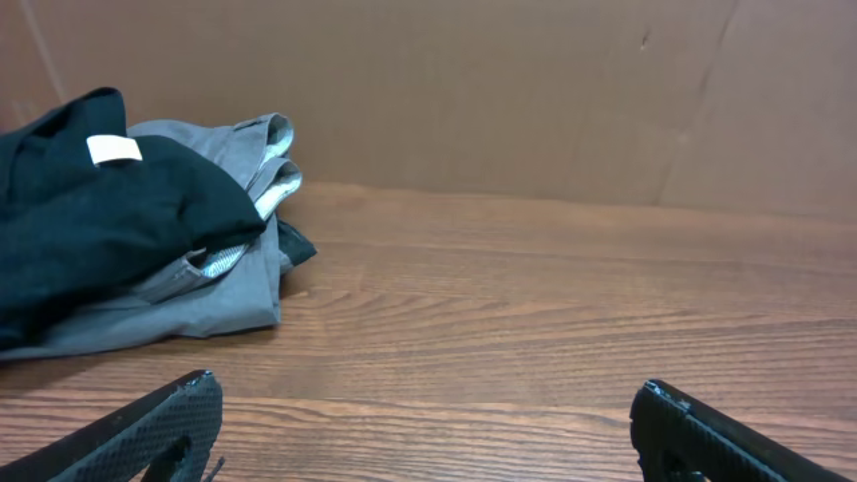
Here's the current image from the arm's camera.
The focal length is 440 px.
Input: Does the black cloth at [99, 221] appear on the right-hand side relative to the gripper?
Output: No.
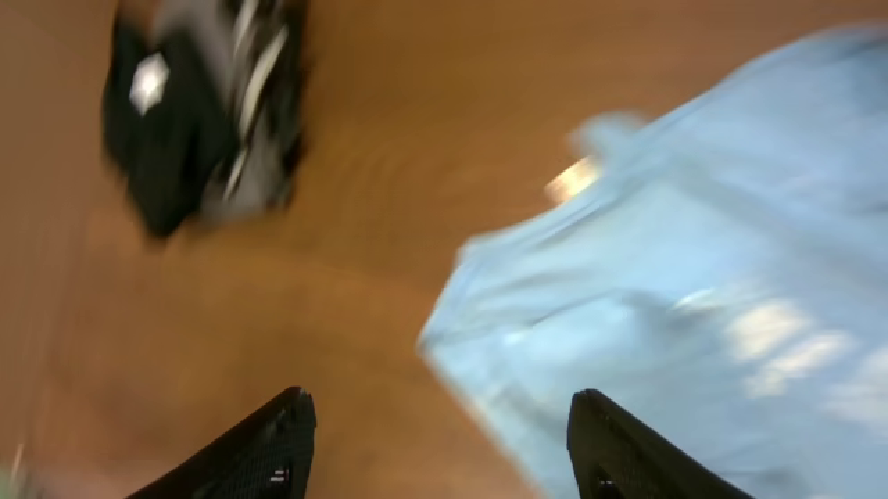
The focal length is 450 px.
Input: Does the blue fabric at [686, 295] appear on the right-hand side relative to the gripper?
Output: Yes.
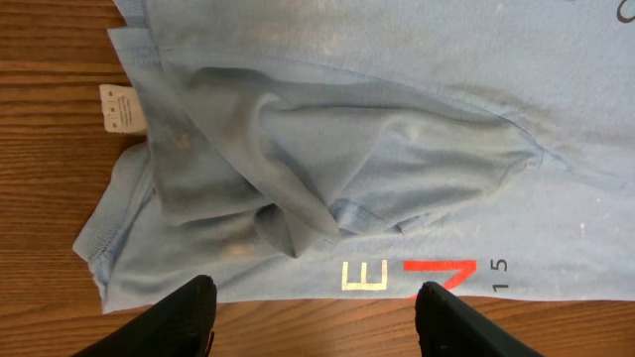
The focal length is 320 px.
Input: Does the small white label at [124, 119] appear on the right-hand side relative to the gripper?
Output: No.
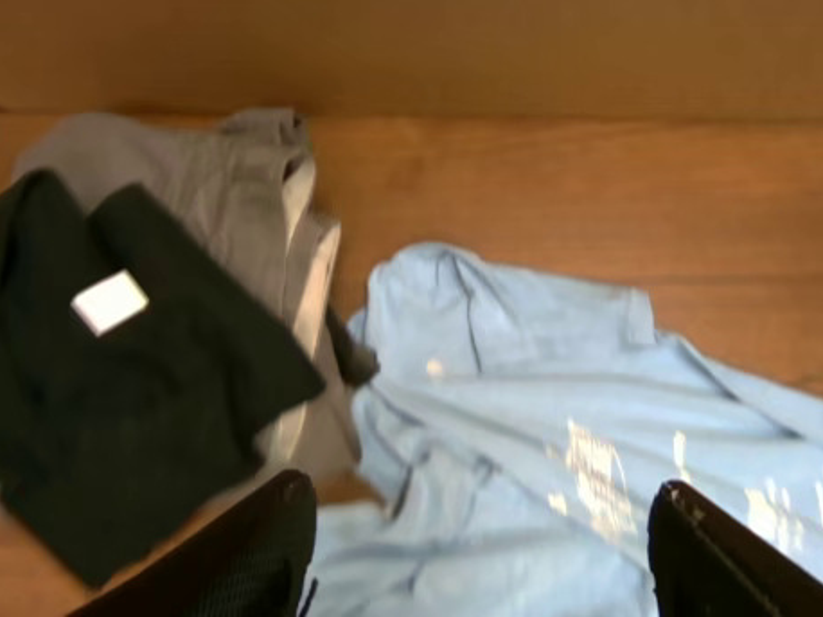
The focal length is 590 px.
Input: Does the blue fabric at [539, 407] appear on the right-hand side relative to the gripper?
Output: Yes.
